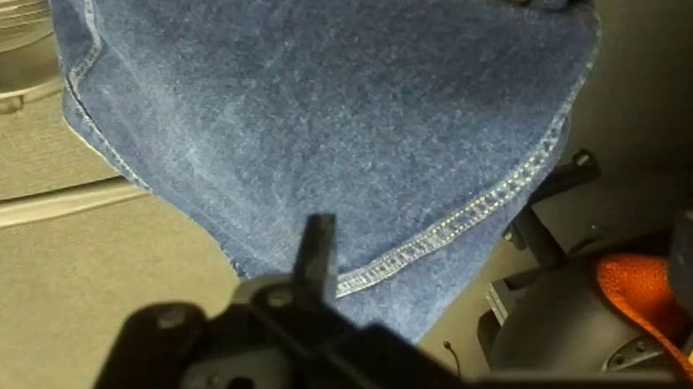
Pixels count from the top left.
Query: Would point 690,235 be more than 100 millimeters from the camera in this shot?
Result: Yes
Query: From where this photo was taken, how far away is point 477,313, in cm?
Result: Approx. 241.3 centimeters
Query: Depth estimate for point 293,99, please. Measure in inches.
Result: Approx. 11.7 inches
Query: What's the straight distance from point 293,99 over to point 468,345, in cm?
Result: Approx. 243.2 centimeters
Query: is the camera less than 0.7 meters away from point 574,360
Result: No
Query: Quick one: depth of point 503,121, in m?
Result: Approx. 0.240 meters
